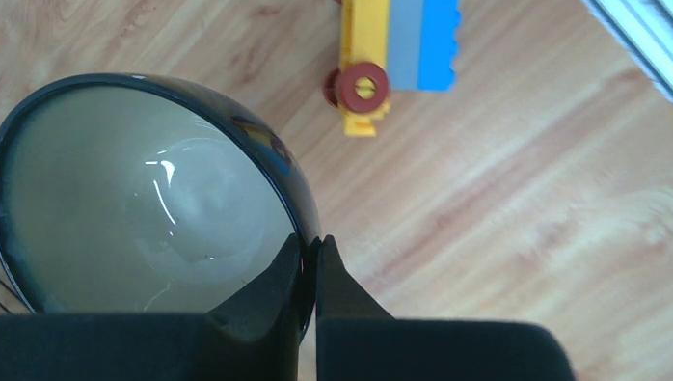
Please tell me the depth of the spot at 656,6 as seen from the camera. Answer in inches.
About 9 inches.
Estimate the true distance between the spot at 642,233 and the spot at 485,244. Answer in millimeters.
About 96 millimeters.
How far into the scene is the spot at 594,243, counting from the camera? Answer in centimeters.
About 27 centimeters.
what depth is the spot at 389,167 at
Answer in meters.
About 0.28 meters.
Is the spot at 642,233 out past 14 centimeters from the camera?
Yes.
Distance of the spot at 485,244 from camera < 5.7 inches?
No.
